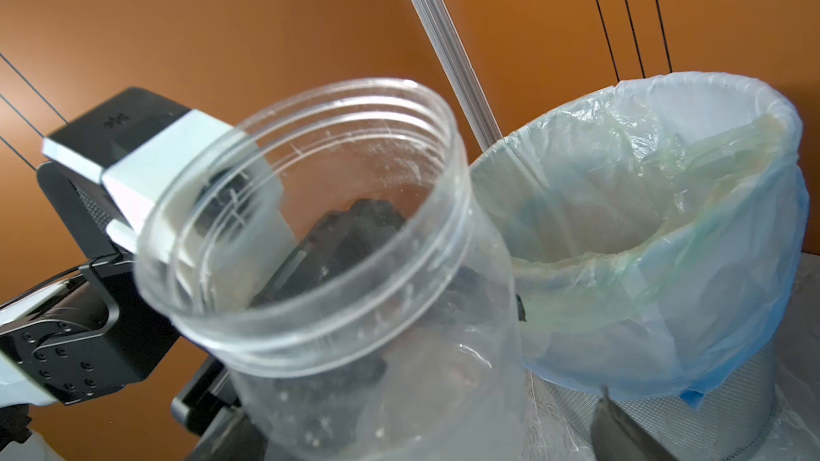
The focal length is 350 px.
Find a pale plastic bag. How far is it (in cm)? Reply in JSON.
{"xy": [720, 294], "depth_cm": 19.8}
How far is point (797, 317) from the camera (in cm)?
37.7
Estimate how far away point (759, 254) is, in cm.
19.5
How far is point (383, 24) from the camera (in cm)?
69.7
